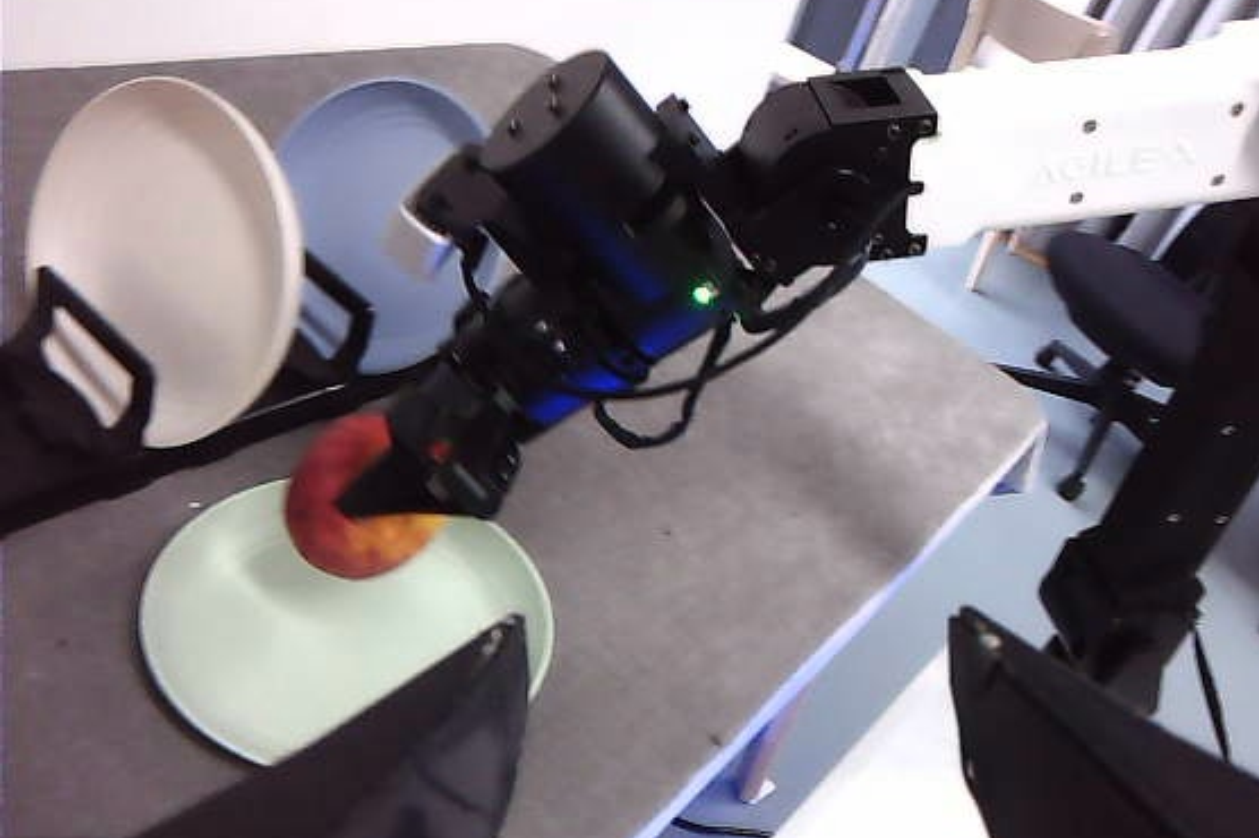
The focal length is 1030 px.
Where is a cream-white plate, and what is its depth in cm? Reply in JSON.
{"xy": [268, 651], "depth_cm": 52.4}
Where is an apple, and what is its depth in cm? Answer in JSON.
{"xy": [349, 549], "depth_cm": 49.5}
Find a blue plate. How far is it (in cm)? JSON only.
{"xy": [370, 141], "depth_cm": 69.5}
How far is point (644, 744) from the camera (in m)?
0.572
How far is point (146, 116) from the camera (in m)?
0.575
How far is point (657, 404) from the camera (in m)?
0.814
